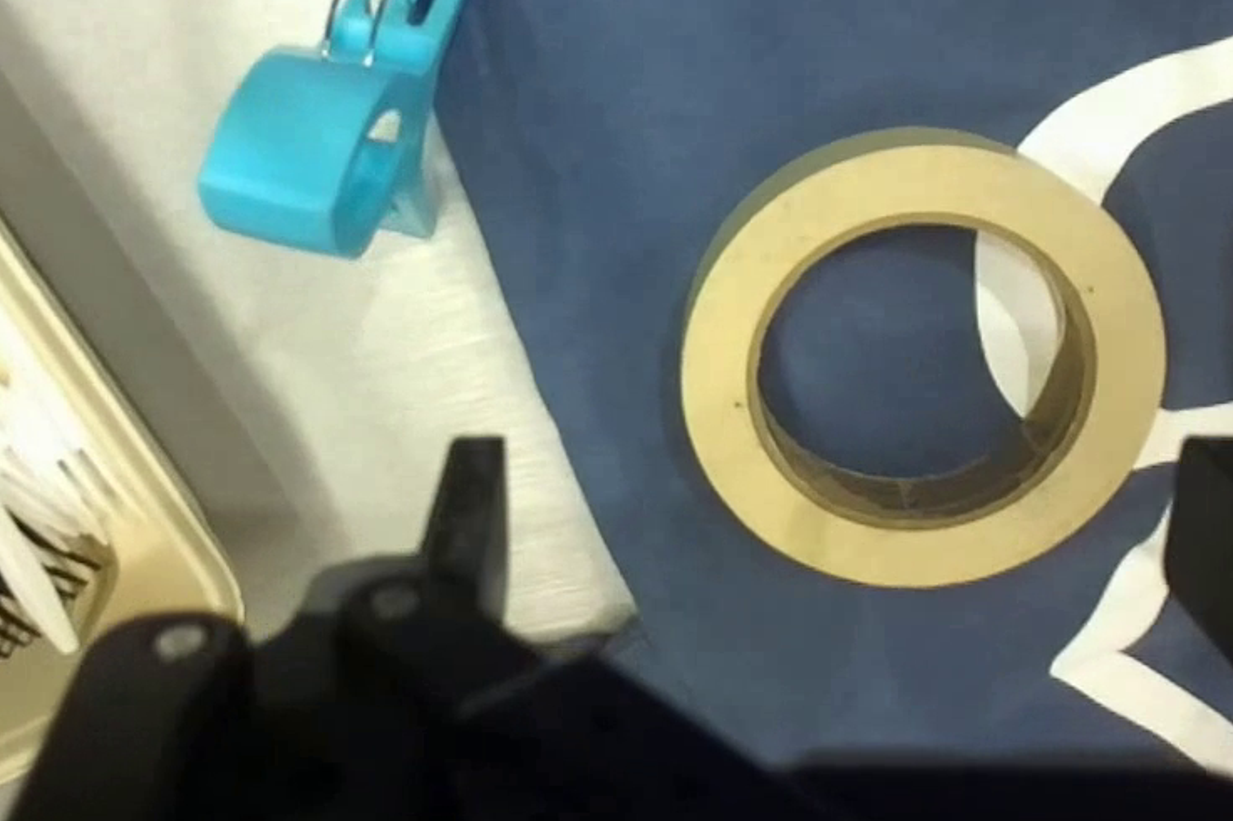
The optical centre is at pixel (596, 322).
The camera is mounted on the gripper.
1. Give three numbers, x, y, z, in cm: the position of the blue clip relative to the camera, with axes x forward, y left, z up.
[19.0, 4.4, 2.2]
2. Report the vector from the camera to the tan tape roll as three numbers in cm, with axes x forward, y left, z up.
[31.4, -8.3, -5.4]
